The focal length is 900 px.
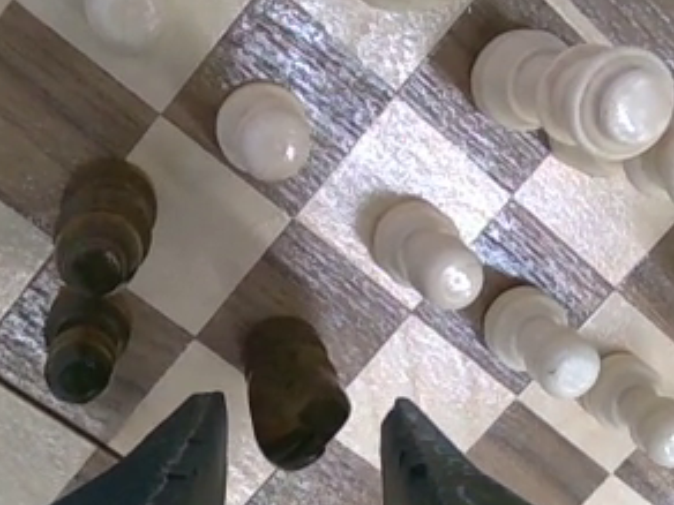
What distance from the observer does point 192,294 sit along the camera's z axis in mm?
169

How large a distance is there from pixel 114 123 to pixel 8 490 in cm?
7.6

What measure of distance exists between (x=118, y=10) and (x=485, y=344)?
0.320 feet

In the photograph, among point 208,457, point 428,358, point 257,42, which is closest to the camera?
point 208,457

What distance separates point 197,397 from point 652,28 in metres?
0.108

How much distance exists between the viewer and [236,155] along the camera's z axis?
0.149 metres

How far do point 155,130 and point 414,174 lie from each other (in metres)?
0.048

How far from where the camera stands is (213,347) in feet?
0.567

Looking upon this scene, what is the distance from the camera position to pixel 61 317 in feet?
0.526

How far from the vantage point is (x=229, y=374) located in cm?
17.5

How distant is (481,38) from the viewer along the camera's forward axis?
0.546 ft

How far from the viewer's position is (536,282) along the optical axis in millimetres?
181

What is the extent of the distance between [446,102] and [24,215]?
79mm

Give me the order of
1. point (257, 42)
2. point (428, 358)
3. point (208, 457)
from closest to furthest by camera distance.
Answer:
1. point (208, 457)
2. point (257, 42)
3. point (428, 358)

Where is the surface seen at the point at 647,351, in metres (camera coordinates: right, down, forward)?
(0.065, 0.021, 0.190)

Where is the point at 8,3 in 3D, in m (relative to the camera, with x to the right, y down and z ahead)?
(-0.055, -0.042, 0.150)

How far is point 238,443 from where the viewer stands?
7.05 inches

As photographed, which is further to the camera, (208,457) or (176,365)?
(176,365)

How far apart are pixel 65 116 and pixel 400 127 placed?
60 millimetres

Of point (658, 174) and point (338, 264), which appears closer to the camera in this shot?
point (658, 174)

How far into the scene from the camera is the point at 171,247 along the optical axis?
0.166m

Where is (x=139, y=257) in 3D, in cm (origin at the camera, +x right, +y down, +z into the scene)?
(-2.9, 0.1, 13.2)

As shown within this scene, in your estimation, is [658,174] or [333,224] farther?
[333,224]
